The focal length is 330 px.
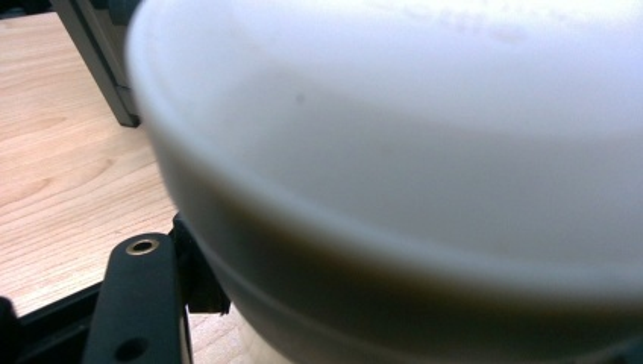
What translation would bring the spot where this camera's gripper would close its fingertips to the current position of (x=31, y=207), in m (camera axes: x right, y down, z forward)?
(-0.163, 0.011, 0.061)

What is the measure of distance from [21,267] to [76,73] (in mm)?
164

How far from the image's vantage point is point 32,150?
0.20m

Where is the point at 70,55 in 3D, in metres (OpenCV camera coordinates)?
(-0.202, -0.102, 0.263)

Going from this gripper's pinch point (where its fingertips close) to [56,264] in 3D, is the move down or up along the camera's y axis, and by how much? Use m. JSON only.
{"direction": "down", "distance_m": 0.036}

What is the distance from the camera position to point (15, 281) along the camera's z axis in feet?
0.48

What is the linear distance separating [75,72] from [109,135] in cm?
8.6

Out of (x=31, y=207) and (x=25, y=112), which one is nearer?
(x=31, y=207)

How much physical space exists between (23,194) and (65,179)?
0.02 meters

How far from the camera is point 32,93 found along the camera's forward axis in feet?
0.76

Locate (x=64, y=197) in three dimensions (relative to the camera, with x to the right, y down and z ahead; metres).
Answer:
(-0.140, 0.008, 0.177)

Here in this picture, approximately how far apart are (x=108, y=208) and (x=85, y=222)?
1.2 cm

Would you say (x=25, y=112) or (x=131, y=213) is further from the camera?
(x=25, y=112)

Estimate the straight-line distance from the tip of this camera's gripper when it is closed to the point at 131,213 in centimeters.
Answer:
12.8

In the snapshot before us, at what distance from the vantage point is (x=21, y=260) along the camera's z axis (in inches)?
6.04

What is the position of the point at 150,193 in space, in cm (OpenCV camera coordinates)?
(-9.5, 0.6, 18.3)

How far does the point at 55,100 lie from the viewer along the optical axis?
0.746 ft

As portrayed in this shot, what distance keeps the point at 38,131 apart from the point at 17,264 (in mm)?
98

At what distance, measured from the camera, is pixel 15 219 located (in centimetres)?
16.7

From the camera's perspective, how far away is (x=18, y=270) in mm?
150

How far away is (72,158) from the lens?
0.639ft

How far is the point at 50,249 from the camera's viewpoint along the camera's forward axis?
157 millimetres
